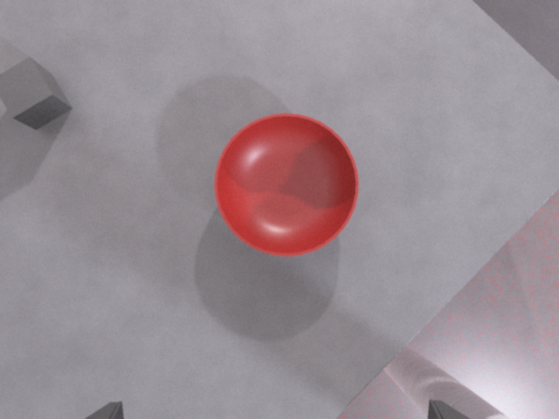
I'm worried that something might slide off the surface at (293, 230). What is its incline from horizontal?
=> approx. 33 deg
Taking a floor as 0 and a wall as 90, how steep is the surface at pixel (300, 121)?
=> approx. 71 deg
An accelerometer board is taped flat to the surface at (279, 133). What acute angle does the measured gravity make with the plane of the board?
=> approx. 41 deg
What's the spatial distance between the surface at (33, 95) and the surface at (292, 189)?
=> approx. 28.7 centimetres
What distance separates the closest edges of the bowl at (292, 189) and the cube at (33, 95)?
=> approx. 18.5 centimetres
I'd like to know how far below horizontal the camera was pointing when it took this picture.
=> approx. 85 deg
